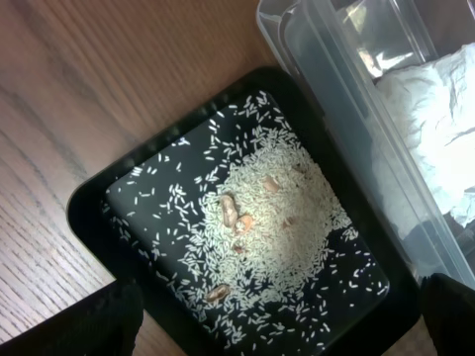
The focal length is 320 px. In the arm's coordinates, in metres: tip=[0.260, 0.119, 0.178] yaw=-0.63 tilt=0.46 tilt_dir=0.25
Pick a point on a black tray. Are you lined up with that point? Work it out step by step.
Black tray: at (90, 198)
Spot straight below the gripper: (212, 197)
Gap right in the image: about -0.092 m
Gap up in the image: about 0.002 m
Image right, in the arm's axes = (cos(yaw), sin(yaw)) = (cos(-0.63), sin(-0.63)) = (0.808, -0.589)
Image up, in the arm's axes = (-sin(yaw), cos(yaw)) = (0.589, 0.808)
Move = gap right * image right + gap up * image up = -0.092 * (0.808, -0.589) + 0.002 * (0.589, 0.808) = (-0.073, 0.056) m
New position = tip + move = (0.260, 0.119) + (-0.073, 0.056) = (0.187, 0.175) m
Distance to move = sqrt((-0.073)^2 + 0.056^2) = 0.092 m
Lined up (within 0.02 m)? 0.092 >= 0.02, so no
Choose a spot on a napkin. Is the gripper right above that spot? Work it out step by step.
Napkin: at (455, 129)
Spot straight below the gripper: (212, 197)
Gap right in the image: about 0.216 m
Gap up in the image: about 0.060 m
Image right, in the arm's axes = (cos(yaw), sin(yaw)) = (cos(-0.63), sin(-0.63)) = (0.808, -0.589)
Image up, in the arm's axes = (-sin(yaw), cos(yaw)) = (0.589, 0.808)
Move = gap right * image right + gap up * image up = 0.216 * (0.808, -0.589) + 0.060 * (0.589, 0.808) = (0.210, -0.079) m
New position = tip + move = (0.260, 0.119) + (0.210, -0.079) = (0.470, 0.040) m
Distance to move = sqrt(0.210^2 + (-0.079)^2) = 0.224 m
Lined up (within 0.02 m)? 0.224 >= 0.02, so no
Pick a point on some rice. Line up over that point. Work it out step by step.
Rice: at (268, 218)
Spot straight below the gripper: (212, 197)
Gap right in the image: about 0.048 m
Gap up in the image: about -0.020 m
Image right, in the arm's axes = (cos(yaw), sin(yaw)) = (cos(-0.63), sin(-0.63)) = (0.808, -0.589)
Image up, in the arm's axes = (-sin(yaw), cos(yaw)) = (0.589, 0.808)
Move = gap right * image right + gap up * image up = 0.048 * (0.808, -0.589) + (-0.020) * (0.589, 0.808) = (0.027, -0.044) m
New position = tip + move = (0.260, 0.119) + (0.027, -0.044) = (0.287, 0.075) m
Distance to move = sqrt(0.027^2 + (-0.044)^2) = 0.052 m
Already lined up (within 0.02 m)? 0.052 >= 0.02, so no
